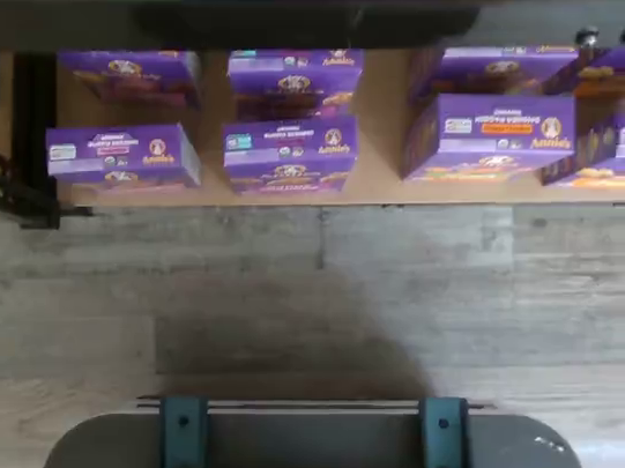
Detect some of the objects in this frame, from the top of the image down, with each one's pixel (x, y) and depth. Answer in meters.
1. purple snack box: [513, 69]; 0.761 m
2. purple snack box: [596, 71]; 0.742 m
3. purple snack box: [165, 77]; 0.802 m
4. purple snack box: [266, 83]; 0.765 m
5. purple snack box: [476, 138]; 0.718 m
6. purple snack box: [307, 155]; 0.725 m
7. purple snack box: [158, 156]; 0.728 m
8. purple snack box: [599, 160]; 0.770 m

